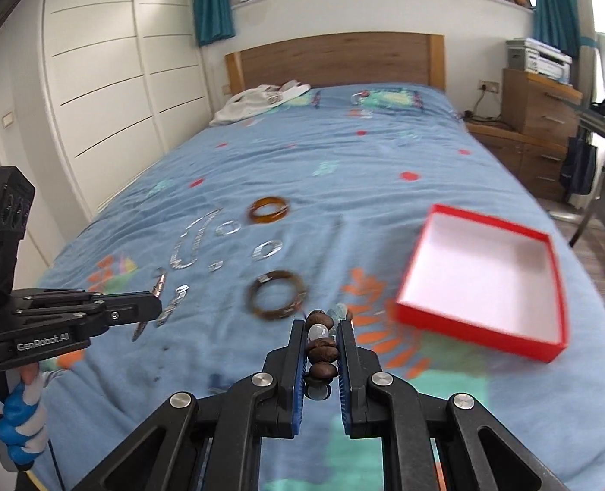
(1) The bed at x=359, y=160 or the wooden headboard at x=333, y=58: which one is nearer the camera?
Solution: The bed
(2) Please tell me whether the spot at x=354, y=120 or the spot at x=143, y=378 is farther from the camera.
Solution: The spot at x=354, y=120
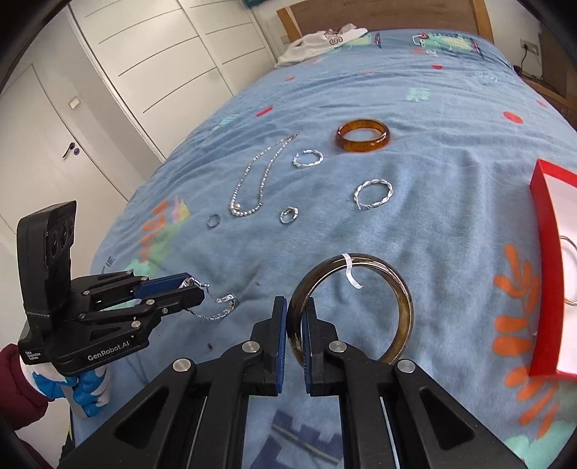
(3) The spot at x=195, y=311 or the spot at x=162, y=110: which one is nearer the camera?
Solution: The spot at x=195, y=311
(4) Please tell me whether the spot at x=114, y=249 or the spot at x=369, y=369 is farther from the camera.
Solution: The spot at x=114, y=249
